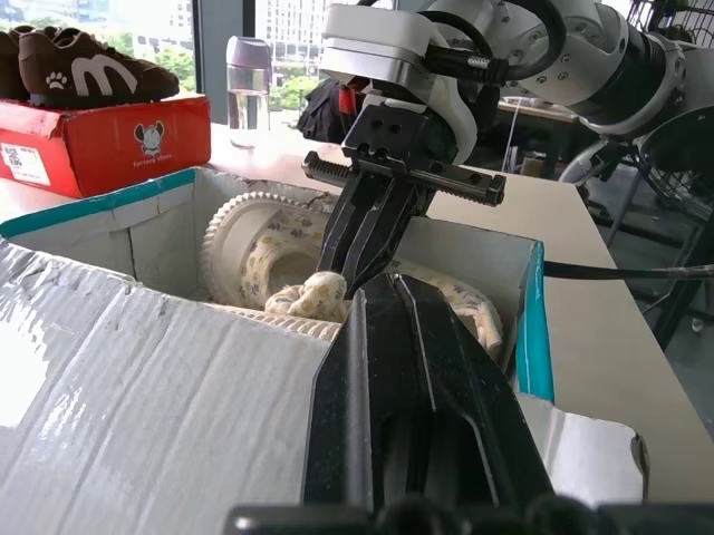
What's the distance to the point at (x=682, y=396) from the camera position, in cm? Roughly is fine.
It's about 26 cm away.
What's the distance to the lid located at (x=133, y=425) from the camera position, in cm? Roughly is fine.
It's about 10 cm away.
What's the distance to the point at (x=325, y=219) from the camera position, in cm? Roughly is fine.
It's about 25 cm away.
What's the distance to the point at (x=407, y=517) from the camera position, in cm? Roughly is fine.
It's about 5 cm away.
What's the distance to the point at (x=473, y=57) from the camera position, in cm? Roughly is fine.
It's about 15 cm away.
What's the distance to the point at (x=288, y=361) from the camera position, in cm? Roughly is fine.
It's about 9 cm away.
